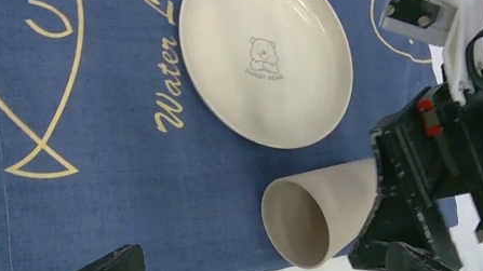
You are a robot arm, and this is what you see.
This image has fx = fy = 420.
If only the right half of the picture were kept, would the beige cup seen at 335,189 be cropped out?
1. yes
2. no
2
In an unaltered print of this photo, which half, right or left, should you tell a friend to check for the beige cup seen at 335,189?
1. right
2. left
1
